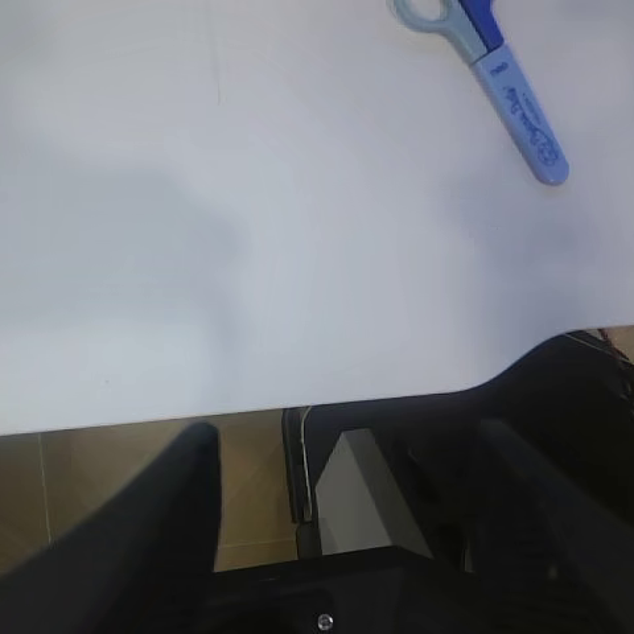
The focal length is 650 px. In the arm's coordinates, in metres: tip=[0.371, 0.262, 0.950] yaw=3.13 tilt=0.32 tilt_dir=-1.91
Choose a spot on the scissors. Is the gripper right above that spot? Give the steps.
Scissors: pixel (466, 23)
Where the gripper would land: (297, 338)
Error right in the picture ≈ 0.076 m
Error up in the picture ≈ 0.144 m
Picture right, in the arm's axes = (cos(yaw), sin(yaw)) = (cos(3.13), sin(3.13)) = (-1.000, 0.012)
Picture up, in the arm's axes = (-sin(yaw), cos(yaw)) = (-0.012, -1.000)
Move = error right × picture right + error up × picture up = 0.076 × (-1.000, 0.012) + 0.144 × (-0.012, -1.000) = (-0.078, -0.143) m
Goal = tip + move = (0.371, 0.262) + (-0.078, -0.143) = (0.293, 0.119) m
Distance to move = √((-0.078)² + (-0.143)²) = 0.163 m
Lined up (within 0.02 m)? 0.163 ≥ 0.02, so no
